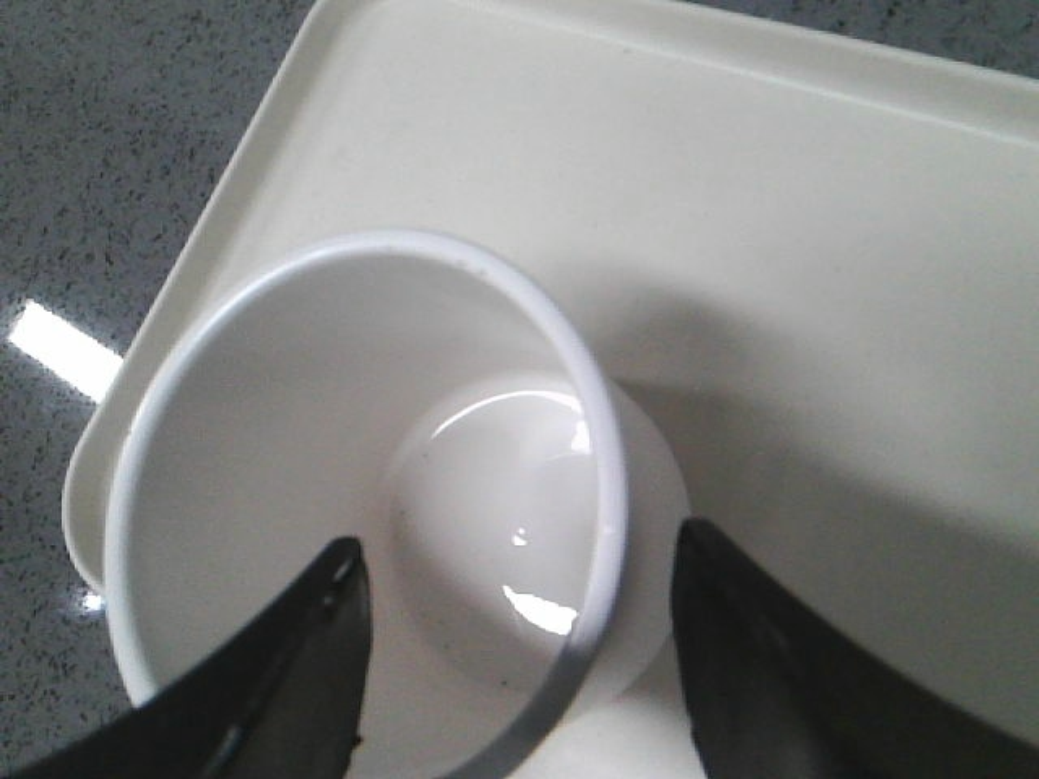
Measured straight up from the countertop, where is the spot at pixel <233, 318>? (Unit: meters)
0.087

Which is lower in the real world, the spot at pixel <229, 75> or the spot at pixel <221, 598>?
spot at pixel <229, 75>

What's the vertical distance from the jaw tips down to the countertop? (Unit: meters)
0.086

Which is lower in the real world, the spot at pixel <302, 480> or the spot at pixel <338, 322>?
spot at pixel <302, 480>

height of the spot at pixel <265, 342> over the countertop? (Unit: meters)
0.077

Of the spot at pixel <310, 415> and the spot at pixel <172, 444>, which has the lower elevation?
spot at pixel <310, 415>

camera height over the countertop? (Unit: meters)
0.199

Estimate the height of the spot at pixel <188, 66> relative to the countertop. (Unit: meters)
0.000

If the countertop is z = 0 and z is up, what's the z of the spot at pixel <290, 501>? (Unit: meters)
0.046

